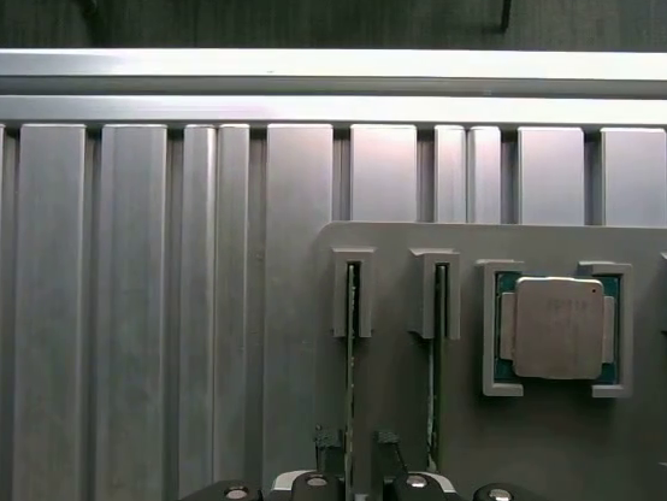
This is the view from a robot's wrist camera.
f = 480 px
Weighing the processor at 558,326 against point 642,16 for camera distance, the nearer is the processor at 558,326.
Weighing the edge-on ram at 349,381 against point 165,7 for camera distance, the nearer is the edge-on ram at 349,381.
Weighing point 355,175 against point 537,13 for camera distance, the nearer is point 355,175.
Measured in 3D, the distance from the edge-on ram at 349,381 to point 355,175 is 3.7 inches.
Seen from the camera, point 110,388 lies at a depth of 8.7 inches.
